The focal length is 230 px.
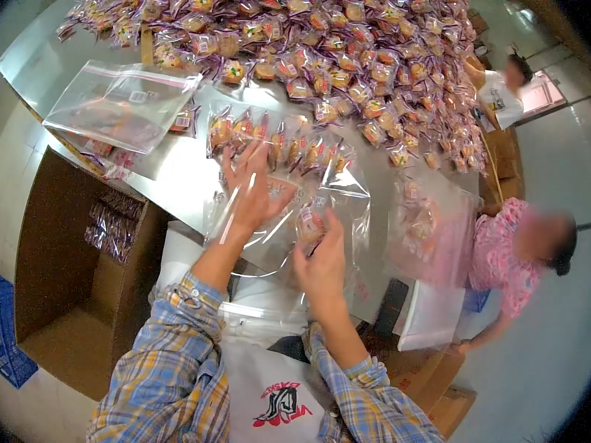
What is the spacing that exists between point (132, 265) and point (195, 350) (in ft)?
1.066

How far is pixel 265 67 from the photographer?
1.494 feet

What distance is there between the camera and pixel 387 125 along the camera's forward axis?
23.45 inches

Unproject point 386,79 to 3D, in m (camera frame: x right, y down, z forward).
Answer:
(0.272, -0.413, 0.532)

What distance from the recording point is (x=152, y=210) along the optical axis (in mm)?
451

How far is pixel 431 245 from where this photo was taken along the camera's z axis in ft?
2.207

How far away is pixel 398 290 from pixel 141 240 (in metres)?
0.691

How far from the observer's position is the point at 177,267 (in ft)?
1.508

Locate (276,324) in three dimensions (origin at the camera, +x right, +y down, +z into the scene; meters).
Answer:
(-0.040, 0.236, 0.481)

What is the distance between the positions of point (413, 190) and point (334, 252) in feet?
1.389

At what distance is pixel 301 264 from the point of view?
1.211 ft

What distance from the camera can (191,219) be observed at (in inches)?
15.43

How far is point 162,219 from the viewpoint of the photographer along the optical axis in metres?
0.479

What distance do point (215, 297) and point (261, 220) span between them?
0.155 metres

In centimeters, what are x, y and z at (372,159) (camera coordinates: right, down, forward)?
(21.8, -17.4, 60.0)

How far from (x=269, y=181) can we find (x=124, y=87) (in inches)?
16.57

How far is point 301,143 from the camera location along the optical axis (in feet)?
1.458
